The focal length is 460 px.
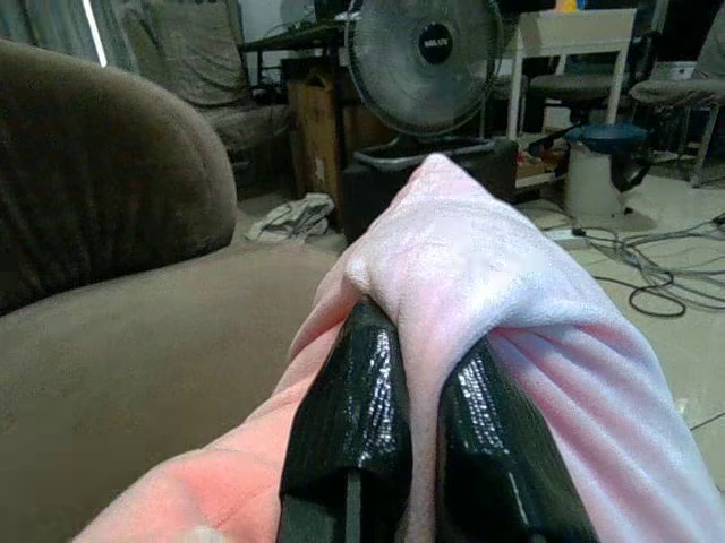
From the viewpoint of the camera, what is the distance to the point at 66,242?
1.923ft

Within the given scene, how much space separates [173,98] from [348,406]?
70.1 centimetres

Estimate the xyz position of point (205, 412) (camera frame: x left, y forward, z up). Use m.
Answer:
(0.110, 0.325, -0.099)

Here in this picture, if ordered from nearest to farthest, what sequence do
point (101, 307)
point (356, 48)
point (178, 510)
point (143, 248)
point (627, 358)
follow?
point (178, 510), point (627, 358), point (101, 307), point (143, 248), point (356, 48)

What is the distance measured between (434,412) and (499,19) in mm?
1434

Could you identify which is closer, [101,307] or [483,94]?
[101,307]

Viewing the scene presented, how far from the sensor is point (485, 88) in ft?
4.331

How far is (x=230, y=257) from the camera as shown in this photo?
2.103ft

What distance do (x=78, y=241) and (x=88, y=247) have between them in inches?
0.53

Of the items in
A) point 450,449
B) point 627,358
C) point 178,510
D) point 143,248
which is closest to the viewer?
point 450,449

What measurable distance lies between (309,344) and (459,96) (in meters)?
1.302

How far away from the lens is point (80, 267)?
60.4cm

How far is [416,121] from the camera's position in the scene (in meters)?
1.281

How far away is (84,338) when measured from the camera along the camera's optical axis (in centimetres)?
44.2

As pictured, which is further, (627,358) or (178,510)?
(627,358)

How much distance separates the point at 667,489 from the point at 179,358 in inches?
14.32

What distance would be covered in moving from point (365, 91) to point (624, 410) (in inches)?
49.38

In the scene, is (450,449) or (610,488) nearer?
(450,449)

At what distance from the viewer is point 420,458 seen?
0.210 ft

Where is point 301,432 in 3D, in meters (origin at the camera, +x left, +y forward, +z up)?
(0.008, 0.064, -0.022)

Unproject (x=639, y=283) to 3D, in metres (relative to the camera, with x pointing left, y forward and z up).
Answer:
(-0.754, 1.260, -0.034)

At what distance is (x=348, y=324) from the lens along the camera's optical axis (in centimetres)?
7.6

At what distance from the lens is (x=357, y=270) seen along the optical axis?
0.089 metres
